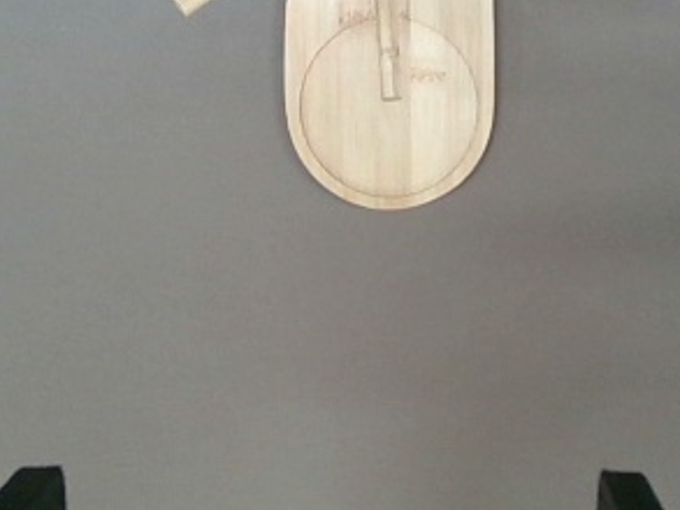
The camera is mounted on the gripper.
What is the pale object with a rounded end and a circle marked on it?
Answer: A wooden board
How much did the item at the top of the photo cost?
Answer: Can't tell from the photo
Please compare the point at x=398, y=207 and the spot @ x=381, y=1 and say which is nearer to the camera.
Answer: the spot @ x=381, y=1
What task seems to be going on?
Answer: Possibly a gripper approaching a wooden item
